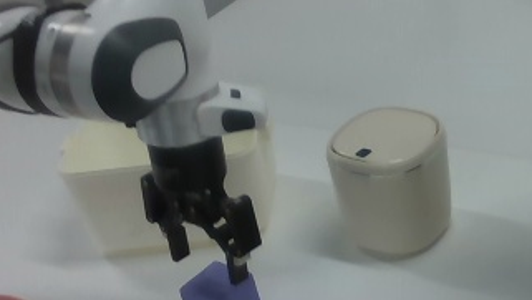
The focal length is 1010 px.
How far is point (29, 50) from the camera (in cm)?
87.3
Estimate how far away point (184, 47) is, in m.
0.939
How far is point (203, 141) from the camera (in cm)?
102.0
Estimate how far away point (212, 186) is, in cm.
102.1
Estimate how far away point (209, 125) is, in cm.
98.1
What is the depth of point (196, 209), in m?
1.035
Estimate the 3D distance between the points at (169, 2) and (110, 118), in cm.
12.2
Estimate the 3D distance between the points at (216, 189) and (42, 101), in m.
0.202
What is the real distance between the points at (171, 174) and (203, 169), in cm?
3.1
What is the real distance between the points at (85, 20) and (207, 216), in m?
0.251
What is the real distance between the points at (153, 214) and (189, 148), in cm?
13.2
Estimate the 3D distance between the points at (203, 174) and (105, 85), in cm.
17.9
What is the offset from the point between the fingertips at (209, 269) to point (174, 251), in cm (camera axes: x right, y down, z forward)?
-4.1, -1.9, 1.1
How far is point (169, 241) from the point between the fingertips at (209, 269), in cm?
5.4
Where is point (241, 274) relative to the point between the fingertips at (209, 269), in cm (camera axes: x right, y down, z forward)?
4.1, 0.2, -4.1
